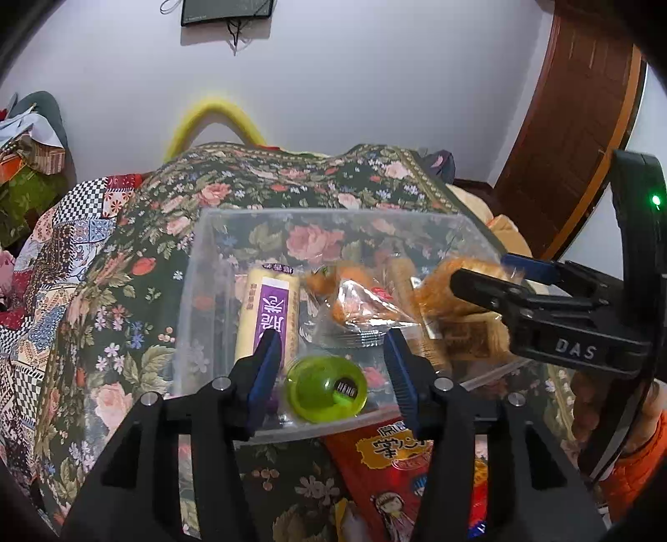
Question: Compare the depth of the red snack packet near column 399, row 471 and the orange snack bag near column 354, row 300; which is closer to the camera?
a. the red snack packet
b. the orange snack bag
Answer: a

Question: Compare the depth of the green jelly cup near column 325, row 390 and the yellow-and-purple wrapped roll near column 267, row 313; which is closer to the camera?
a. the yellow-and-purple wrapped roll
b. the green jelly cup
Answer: b

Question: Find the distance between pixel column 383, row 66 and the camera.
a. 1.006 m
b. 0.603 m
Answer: a

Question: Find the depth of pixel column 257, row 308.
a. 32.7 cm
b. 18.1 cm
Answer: b

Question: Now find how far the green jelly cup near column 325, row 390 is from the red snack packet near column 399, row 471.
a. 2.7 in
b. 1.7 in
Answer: a

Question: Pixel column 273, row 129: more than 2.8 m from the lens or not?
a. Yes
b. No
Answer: b

